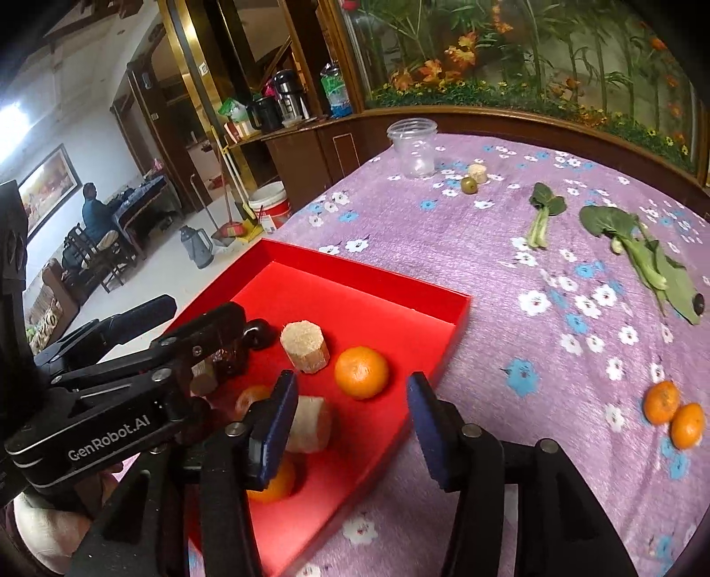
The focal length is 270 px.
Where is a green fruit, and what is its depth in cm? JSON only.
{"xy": [468, 184], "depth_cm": 31.2}
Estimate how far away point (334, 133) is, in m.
1.209
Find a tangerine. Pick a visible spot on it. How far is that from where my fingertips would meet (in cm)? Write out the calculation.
Where the fingertips would meet: pixel (352, 381), depth ≈ 12.9 cm
Tangerine: pixel (361, 373), depth ≈ 16.4 cm
Forward = object depth − fingertip depth = 16.4 − 12.9 = 3.5 cm
Right of the fingertips ≈ 0.6 cm
Down from the fingertips ≈ 0.4 cm
Total distance = √(forward² + right² + down²) = √(3.5² + 0.6² + 0.4²) = 3.6 cm
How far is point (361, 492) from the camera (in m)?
0.121
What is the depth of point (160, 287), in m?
1.942
